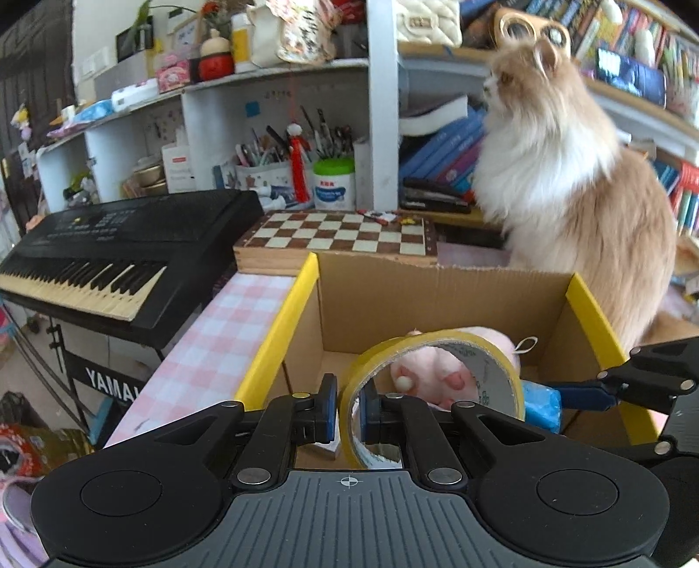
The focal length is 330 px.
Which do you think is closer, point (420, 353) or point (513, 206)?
point (420, 353)

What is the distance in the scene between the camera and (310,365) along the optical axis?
27.3cm

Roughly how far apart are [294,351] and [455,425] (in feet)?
0.52

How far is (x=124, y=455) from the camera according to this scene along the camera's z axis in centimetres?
5.7

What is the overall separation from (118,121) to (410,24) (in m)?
0.84

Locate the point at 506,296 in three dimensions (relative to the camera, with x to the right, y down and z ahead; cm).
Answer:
(13.1, -0.4, 25.4)

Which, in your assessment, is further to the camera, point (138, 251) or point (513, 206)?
point (138, 251)

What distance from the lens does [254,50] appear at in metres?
0.36

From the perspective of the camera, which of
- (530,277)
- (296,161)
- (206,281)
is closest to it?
(530,277)

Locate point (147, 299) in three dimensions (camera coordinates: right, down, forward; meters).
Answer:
(-0.287, -0.003, 0.396)

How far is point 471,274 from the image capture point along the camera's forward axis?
0.830ft

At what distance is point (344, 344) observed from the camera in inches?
12.65

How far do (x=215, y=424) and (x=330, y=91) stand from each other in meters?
0.78

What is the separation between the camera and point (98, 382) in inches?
31.07

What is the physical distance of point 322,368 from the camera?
314 millimetres

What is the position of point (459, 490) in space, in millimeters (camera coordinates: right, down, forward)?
(21, 37, 54)

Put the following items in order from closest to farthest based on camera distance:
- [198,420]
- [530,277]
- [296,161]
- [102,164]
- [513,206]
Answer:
1. [198,420]
2. [530,277]
3. [513,206]
4. [296,161]
5. [102,164]

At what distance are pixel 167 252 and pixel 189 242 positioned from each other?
0.04 metres

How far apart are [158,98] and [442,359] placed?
2.445 feet

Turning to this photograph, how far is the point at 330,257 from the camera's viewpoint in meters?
0.27

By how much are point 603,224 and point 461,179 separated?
0.32 meters

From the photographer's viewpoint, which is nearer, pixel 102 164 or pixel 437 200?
pixel 437 200

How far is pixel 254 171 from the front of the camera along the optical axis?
0.67 meters
